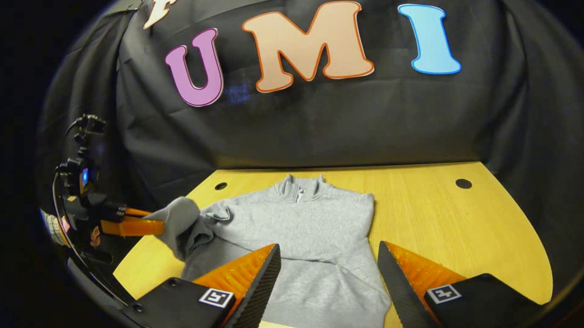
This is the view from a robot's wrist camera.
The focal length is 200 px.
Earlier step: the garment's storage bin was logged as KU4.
### Need to know the nearer one: pixel (342, 210) or pixel (333, 100). Use a full sentence.
When pixel (342, 210) and pixel (333, 100) are compared by distance to the camera, the closer is pixel (342, 210).

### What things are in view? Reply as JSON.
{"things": ["grey garment", "wooden table", "black cloth backdrop", "colourful letters", "orange and black gripper fingers", "second gripper at left"]}

### What depth would a depth sensor at the camera report for the garment at (303, 245)? (Unit: inches) Use a full sentence.
The distance between the lens and the garment at (303, 245) is 14.7 inches.

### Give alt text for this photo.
A grey garment lies on a wooden table while a gripper at the left holds one of its sleeves, with colourful letters on a black cloth behind.

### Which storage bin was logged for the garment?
The garment's storage bin was logged as KU4.

### Which of these two is further from the camera: the sleeve at (180, 227), pixel (355, 125)? Use a full sentence.
Between the sleeve at (180, 227) and pixel (355, 125), the greater distance from the camera belongs to pixel (355, 125).

### hey which is further back, pixel (248, 40) or pixel (425, 195)
Use a full sentence.
In terms of distance to the camera, between pixel (248, 40) and pixel (425, 195) the larger belongs to pixel (248, 40).

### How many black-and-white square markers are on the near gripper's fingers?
Two markers.

